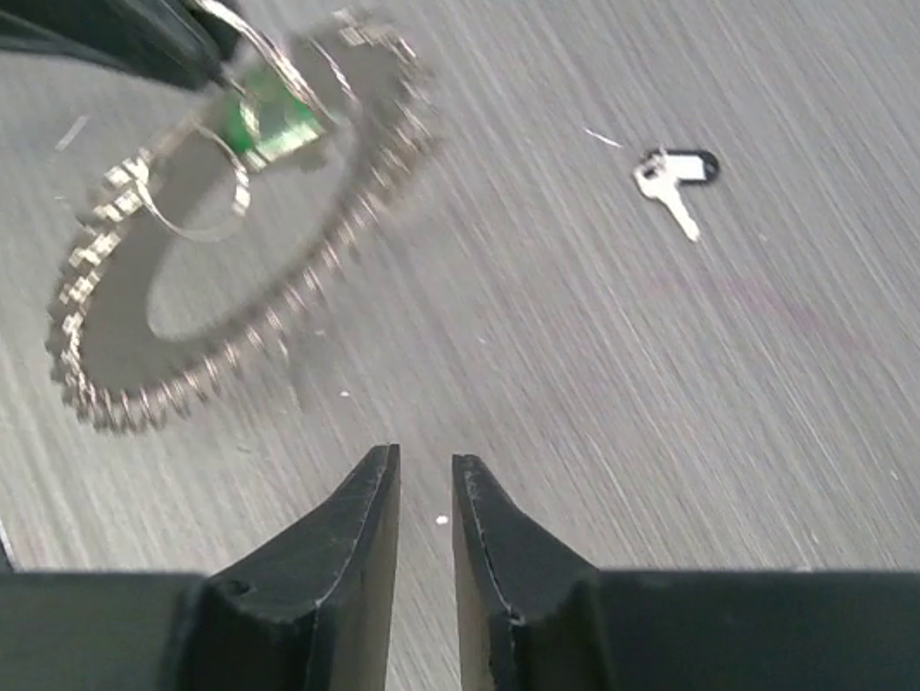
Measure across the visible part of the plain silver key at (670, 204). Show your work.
True span ≈ 5.4 cm
Edge pixels: (645, 161), (693, 241)
Span in pixels = sqrt((693 - 645)^2 + (241 - 161)^2) = 93 px
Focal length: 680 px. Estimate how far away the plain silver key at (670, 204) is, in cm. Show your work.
Distance from the camera = focal length * true span / span in pixels = 680 * 5.4 / 93 = 39.5 cm
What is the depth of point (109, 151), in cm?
35.2
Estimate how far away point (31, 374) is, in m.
0.325
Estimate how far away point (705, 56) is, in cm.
41.5
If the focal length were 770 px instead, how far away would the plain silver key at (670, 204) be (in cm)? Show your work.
Distance from the camera = focal length * true span / span in pixels = 770 * 5.4 / 93 = 44.7 cm
